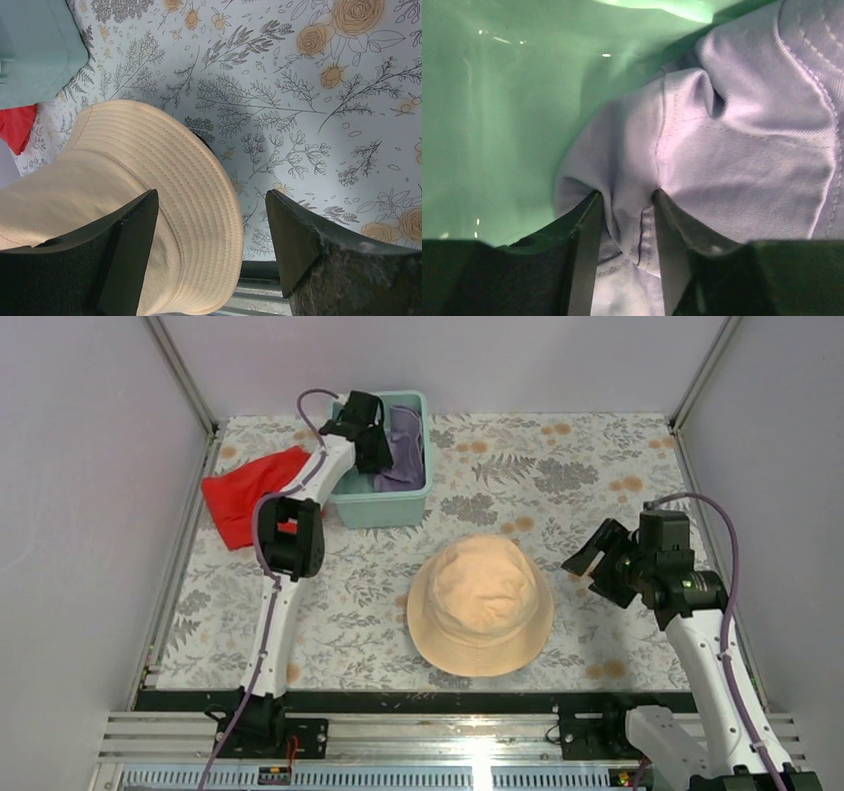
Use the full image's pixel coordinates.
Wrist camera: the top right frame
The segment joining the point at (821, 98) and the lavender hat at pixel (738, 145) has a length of 0.038 metres.
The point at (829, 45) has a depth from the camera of 0.093 metres.
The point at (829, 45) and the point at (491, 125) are 0.149 metres apart.
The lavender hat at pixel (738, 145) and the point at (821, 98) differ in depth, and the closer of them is the point at (821, 98).
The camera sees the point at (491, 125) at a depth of 0.126 metres.
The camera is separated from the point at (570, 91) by 0.131 metres.
